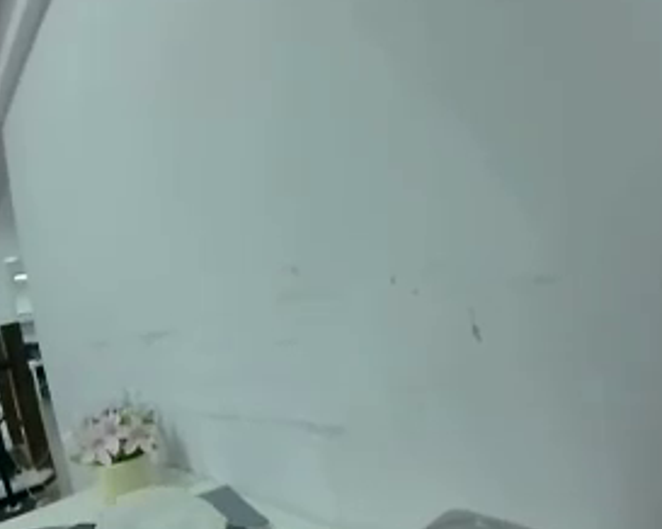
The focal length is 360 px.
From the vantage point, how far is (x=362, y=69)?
0.414 metres

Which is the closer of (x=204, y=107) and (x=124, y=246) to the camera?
(x=204, y=107)

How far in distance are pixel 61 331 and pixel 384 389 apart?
3.638ft

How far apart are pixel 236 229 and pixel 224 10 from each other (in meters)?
0.328

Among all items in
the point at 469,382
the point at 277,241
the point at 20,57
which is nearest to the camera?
the point at 469,382

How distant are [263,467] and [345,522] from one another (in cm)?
15.5

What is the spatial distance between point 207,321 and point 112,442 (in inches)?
10.24

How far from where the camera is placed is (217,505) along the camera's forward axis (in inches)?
18.74

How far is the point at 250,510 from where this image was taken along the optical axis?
0.465m

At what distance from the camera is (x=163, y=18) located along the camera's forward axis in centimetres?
57.3

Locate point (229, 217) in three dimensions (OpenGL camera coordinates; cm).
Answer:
(-14.3, 7.2, -53.5)

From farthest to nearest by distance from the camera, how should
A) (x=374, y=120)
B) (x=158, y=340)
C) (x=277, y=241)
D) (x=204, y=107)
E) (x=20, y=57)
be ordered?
(x=20, y=57) → (x=158, y=340) → (x=204, y=107) → (x=277, y=241) → (x=374, y=120)

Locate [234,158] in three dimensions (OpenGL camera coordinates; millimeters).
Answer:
(-128, 154, -522)

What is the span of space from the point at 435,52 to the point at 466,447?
381 mm

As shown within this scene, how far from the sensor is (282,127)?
47.4 centimetres

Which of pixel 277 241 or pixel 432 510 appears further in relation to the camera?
pixel 277 241

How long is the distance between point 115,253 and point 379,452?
668 mm

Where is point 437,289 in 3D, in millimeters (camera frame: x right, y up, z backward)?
(105, -23, -390)

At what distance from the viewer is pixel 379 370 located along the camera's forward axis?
42.2 cm

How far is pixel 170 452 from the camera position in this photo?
656mm

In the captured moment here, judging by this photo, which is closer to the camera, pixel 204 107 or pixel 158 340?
pixel 204 107

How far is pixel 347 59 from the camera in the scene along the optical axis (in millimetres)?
422

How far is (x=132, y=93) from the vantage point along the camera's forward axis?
643 millimetres
